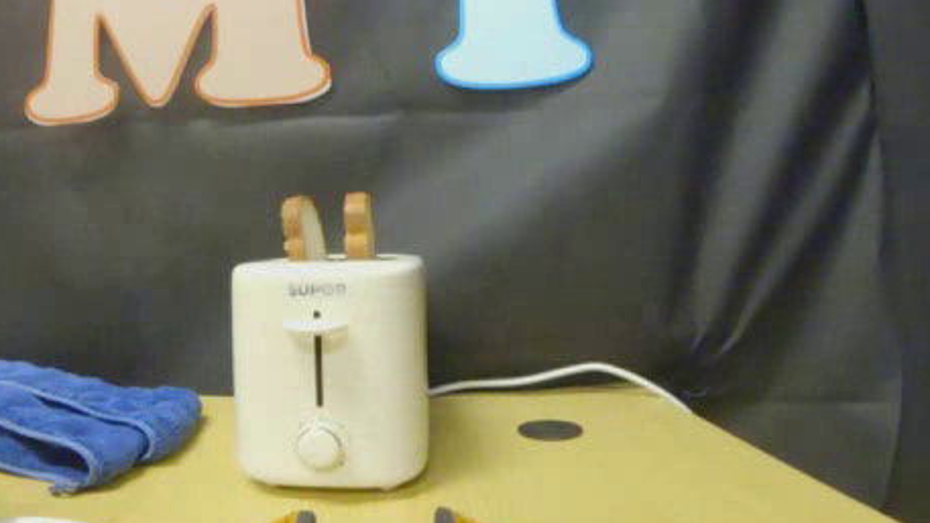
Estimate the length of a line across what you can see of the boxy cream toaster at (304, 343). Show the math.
Actual size ≈ 12.4 cm
Opposite edges: (233, 345), (425, 340)
Size in the image = sqrt((425 - 233)^2 + (345 - 340)^2) = 192 px
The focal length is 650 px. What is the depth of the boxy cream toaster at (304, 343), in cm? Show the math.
Depth = focal length * actual size / size in the image = 650 * 12.4 / 192 = 42.0 cm
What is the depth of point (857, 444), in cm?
53.9
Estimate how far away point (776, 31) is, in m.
0.580
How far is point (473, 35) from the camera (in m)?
0.672
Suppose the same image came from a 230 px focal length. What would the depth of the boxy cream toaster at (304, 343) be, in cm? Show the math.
Depth = focal length * actual size / size in the image = 230 * 12.4 / 192 = 14.9 cm
